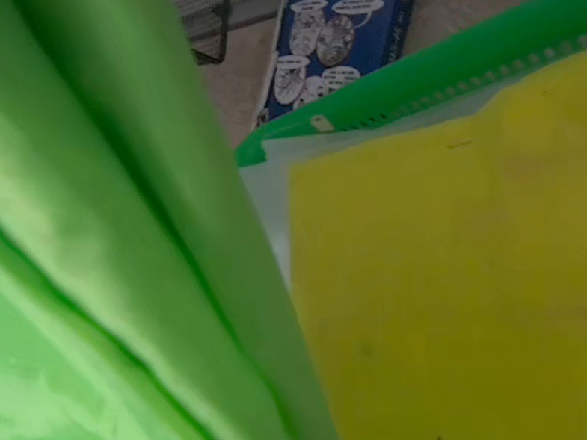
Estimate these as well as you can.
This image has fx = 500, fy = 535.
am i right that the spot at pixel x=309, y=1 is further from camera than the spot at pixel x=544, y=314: yes
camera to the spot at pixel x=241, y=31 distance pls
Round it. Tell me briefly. About 22 in.
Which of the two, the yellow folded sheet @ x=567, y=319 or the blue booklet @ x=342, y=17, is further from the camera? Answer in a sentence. The blue booklet is the more distant one.
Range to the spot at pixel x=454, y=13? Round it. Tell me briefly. Estimated at 15 in.
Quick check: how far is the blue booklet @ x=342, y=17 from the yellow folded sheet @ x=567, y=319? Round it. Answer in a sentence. That's roughly 12 in.
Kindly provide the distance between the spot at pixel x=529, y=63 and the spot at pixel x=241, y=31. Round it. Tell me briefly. ~16 in
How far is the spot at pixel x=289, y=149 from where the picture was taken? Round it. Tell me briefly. About 13 in from the camera.
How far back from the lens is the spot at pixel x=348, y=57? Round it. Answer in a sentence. That's 16 in.
